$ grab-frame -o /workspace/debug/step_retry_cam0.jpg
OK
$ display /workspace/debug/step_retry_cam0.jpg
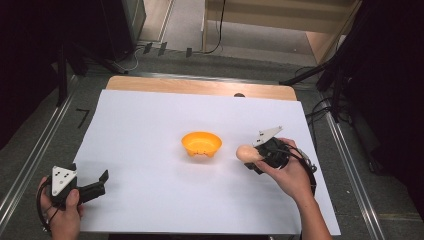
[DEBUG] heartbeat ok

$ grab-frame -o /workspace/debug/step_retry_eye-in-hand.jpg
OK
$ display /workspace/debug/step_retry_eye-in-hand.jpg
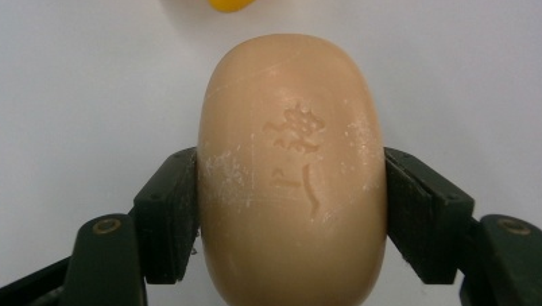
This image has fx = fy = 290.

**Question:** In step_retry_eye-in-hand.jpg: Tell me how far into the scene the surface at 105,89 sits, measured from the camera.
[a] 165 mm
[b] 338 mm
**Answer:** a

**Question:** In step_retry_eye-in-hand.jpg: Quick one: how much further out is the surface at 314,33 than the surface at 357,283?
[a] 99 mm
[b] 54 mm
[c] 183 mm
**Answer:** a

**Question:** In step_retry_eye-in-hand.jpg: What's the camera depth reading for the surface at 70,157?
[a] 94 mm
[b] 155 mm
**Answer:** b

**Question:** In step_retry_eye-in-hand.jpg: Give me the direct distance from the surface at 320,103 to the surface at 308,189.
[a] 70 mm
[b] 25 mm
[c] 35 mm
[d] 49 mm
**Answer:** b

